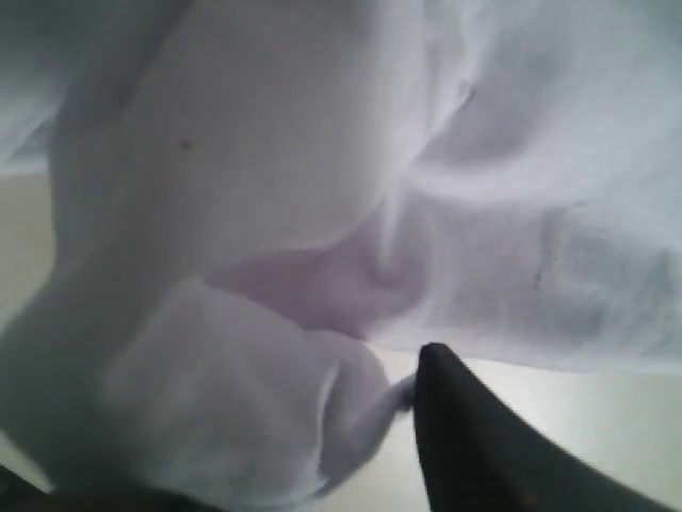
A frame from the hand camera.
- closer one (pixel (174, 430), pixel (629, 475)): pixel (174, 430)
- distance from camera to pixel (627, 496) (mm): 64
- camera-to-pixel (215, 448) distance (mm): 78
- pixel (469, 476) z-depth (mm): 80
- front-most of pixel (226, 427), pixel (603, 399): pixel (226, 427)
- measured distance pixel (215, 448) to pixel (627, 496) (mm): 55
